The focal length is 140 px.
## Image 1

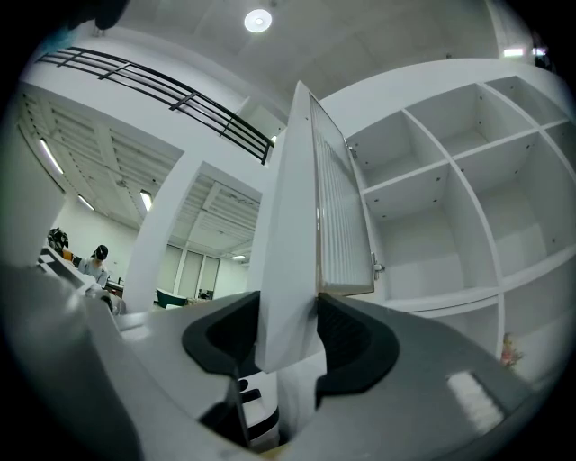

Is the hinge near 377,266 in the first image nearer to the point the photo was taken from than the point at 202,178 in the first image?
Yes.
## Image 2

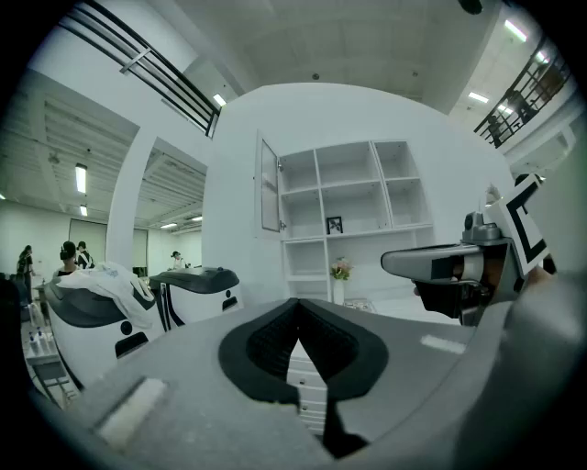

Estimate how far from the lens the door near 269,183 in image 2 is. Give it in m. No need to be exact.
Approximately 0.8 m.
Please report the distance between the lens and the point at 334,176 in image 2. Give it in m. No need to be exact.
Approximately 1.1 m.
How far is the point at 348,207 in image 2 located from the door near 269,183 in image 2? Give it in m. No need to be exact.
Approximately 0.6 m.
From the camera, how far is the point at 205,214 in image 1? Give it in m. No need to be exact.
Approximately 2.4 m.
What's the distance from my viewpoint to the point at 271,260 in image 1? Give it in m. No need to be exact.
Approximately 0.1 m.
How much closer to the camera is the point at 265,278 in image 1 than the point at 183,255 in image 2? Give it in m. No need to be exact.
4.6 m.
